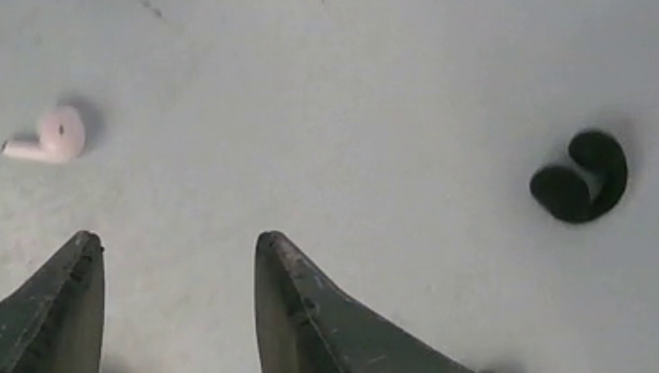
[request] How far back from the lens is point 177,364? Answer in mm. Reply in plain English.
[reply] The z-distance from the camera to point 177,364 is 258mm.
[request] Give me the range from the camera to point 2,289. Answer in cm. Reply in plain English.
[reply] Point 2,289 has a depth from the camera of 26.0cm.
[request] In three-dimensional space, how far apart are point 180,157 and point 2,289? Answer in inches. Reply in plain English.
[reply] The straight-line distance between point 180,157 and point 2,289 is 3.2in.
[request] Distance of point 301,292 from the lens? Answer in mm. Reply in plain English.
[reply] The camera is separated from point 301,292 by 109mm.
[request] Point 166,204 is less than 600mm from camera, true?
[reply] Yes.
